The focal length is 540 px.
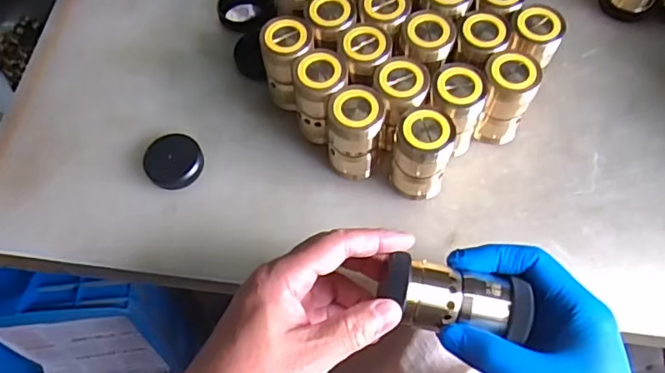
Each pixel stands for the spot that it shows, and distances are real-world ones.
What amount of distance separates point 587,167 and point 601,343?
0.174 meters

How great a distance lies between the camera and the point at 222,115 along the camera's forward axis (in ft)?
1.492

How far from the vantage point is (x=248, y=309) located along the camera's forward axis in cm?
28.7

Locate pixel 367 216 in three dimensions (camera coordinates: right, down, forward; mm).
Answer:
(27, 23, 413)

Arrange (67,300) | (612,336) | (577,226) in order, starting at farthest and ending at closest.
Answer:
1. (67,300)
2. (577,226)
3. (612,336)

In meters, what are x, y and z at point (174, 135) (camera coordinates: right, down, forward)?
(-0.125, -0.041, 0.428)

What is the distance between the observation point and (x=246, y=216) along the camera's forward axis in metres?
0.419

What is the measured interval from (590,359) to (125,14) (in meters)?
0.464

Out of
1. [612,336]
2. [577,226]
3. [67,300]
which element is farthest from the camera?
[67,300]

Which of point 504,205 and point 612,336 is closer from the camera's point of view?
point 612,336

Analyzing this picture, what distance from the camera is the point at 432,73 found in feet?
1.262

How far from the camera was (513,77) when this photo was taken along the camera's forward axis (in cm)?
38.7

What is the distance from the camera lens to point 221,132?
0.446 metres

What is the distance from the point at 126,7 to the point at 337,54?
231 millimetres

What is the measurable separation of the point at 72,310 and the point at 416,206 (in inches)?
18.13

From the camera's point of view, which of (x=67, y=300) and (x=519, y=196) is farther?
(x=67, y=300)

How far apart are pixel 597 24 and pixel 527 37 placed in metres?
0.131

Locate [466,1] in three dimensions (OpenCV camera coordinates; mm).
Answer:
(103, -143, 419)

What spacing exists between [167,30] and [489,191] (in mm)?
318

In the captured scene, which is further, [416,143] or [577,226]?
[577,226]

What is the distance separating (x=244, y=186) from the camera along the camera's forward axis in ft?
1.405

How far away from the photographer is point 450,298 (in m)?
0.315

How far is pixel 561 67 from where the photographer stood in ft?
1.528
